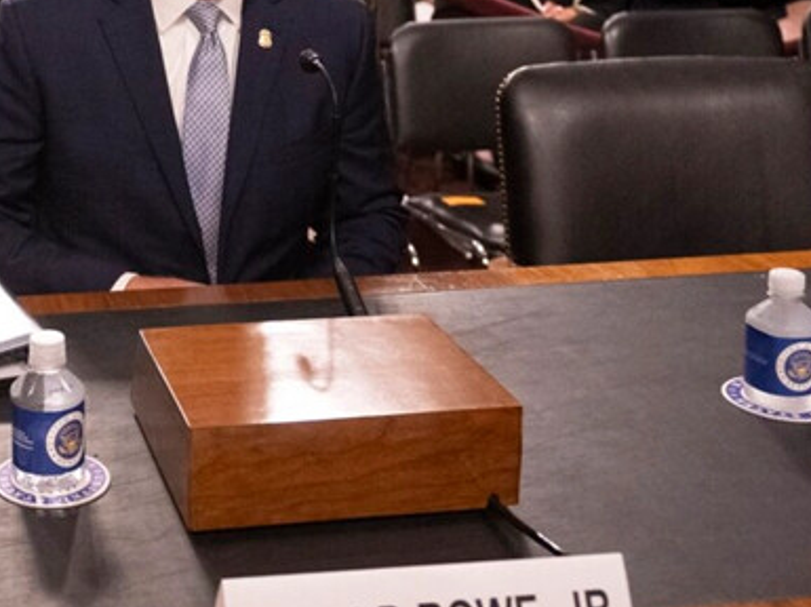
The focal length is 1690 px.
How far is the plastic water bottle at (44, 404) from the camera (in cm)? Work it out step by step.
Edges: (46, 329), (50, 498)
True span: about 13.2 cm
Apparent span = sqrt((50 - 46)^2 + (498 - 329)^2) = 169 px
Distance = focal length * true span / apparent span = 1690 * 13.2 / 169 = 132.0 cm
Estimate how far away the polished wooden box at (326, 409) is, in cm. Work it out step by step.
Edges: (139, 431), (522, 409)
True span: about 28.9 cm
Apparent span = sqrt((522 - 139)^2 + (431 - 409)^2) = 384 px
Distance = focal length * true span / apparent span = 1690 * 28.9 / 384 = 127.2 cm
